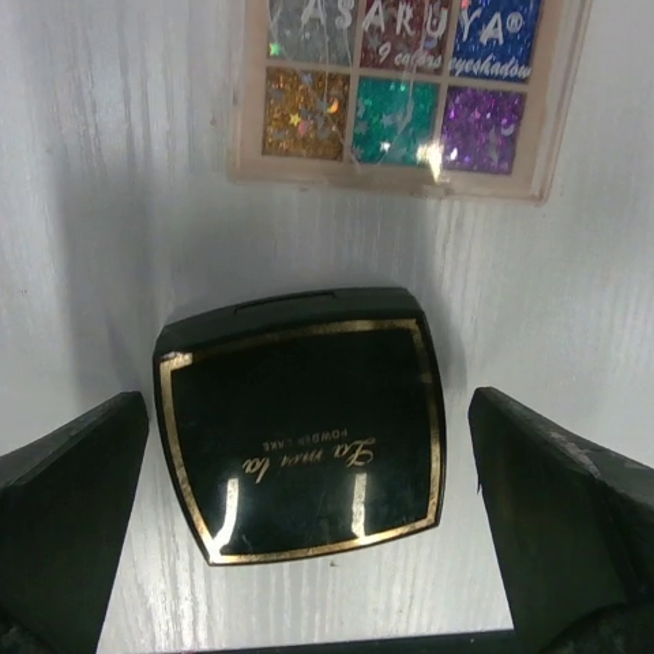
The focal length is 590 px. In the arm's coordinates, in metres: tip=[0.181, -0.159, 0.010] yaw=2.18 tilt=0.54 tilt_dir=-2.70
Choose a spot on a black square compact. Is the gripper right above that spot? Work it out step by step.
Black square compact: at (300, 429)
Where the gripper would land: (306, 402)
Offset right in the image ≈ -0.002 m
Offset up in the image ≈ 0.000 m
Image right, in the arm's axes = (cos(yaw), sin(yaw)) = (cos(2.18), sin(2.18)) = (-0.572, 0.820)
Image up, in the arm's axes = (-sin(yaw), cos(yaw)) = (-0.820, -0.572)
Move = offset right × image right + offset up × image up = -0.002 × (-0.572, 0.820) + 0.000 × (-0.820, -0.572) = (0.001, -0.002) m
Target = tip + move = (0.181, -0.159) + (0.001, -0.002) = (0.182, -0.161) m
Distance to move = √(0.001² + (-0.002)²) = 0.002 m
Lined up (within 0.02 m)? 0.002 < 0.02, so yes
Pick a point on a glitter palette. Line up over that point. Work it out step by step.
Glitter palette: at (401, 96)
Where the gripper would land: (306, 402)
Offset right in the image ≈ 0.021 m
Offset up in the image ≈ 0.072 m
Image right, in the arm's axes = (cos(yaw), sin(yaw)) = (cos(2.18), sin(2.18)) = (-0.572, 0.820)
Image up, in the arm's axes = (-sin(yaw), cos(yaw)) = (-0.820, -0.572)
Move = offset right × image right + offset up × image up = 0.021 × (-0.572, 0.820) + 0.072 × (-0.820, -0.572) = (-0.071, -0.024) m
Target = tip + move = (0.181, -0.159) + (-0.071, -0.024) = (0.110, -0.183) m
Distance to move = √((-0.071)² + (-0.024)²) = 0.075 m
Lined up before the move (within 0.02 m)? 0.075 ≥ 0.02, so no
